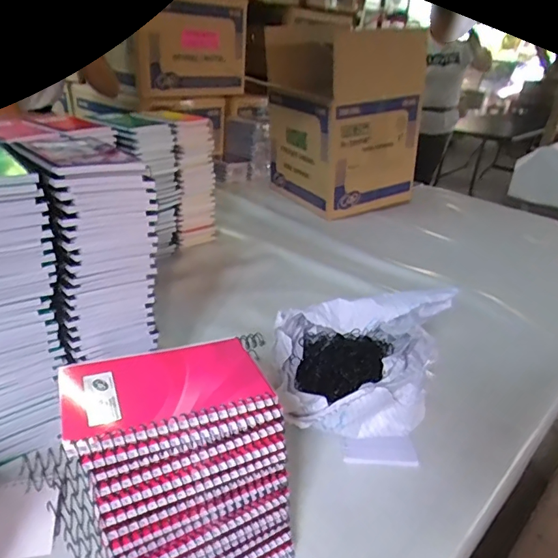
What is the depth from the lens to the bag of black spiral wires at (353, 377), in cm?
55.5
